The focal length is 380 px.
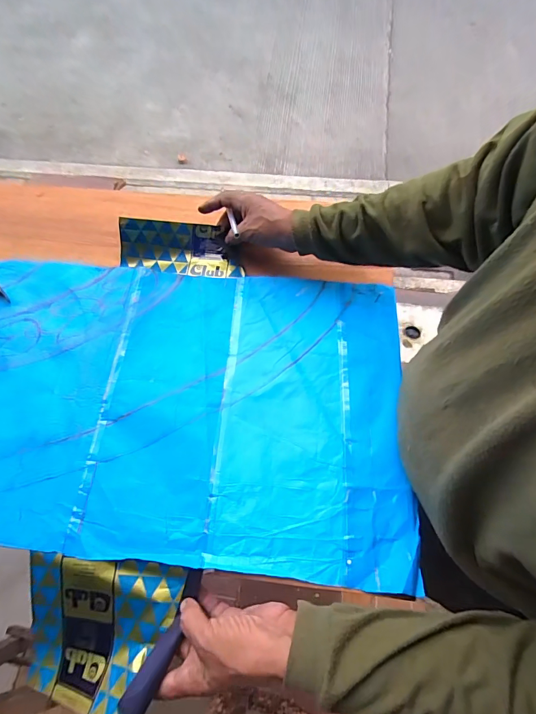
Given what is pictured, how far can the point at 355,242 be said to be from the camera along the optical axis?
503mm

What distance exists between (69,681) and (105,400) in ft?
1.022

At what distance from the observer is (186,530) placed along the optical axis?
42.5cm

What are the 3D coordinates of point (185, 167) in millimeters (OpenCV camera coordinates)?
(-494, -1123, 2237)

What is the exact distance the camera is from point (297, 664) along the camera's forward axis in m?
0.312

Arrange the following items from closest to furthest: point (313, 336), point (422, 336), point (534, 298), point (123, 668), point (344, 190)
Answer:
point (534, 298), point (123, 668), point (313, 336), point (422, 336), point (344, 190)

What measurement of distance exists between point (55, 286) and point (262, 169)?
6.913 feet

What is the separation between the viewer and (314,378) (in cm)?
51.9

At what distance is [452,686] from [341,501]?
0.598 feet

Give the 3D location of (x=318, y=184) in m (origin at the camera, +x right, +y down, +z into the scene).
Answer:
(0.285, -0.994, 2.216)

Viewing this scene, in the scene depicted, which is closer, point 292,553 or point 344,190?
point 292,553

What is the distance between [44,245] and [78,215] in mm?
77

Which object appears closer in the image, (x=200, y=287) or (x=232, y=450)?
(x=232, y=450)

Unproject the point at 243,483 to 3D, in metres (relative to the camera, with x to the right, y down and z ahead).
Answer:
(-0.031, 0.151, 0.451)

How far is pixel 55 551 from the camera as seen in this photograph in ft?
1.354

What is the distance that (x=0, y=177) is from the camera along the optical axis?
85.85 inches

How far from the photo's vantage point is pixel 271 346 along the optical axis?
21.20 inches

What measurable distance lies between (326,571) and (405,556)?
0.086 m

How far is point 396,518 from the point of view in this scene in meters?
0.438

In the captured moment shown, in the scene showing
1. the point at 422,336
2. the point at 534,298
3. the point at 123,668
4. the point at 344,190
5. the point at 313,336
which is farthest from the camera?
the point at 344,190

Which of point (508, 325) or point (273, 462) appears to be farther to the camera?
point (273, 462)

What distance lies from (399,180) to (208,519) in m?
2.453

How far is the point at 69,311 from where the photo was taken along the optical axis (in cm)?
55.2
